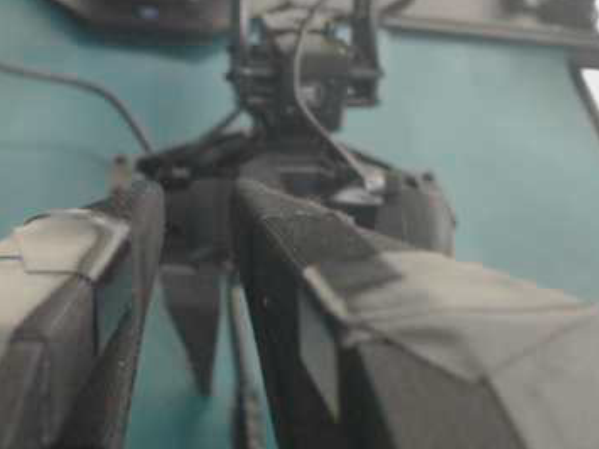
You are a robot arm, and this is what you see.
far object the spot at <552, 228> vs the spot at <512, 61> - The spot at <512, 61>
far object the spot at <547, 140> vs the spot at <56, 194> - The spot at <547, 140>
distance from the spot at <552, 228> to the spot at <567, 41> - 8.5 inches
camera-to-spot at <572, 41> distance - 32.0 inches
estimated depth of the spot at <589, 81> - 31.2 inches
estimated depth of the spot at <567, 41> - 32.0 inches
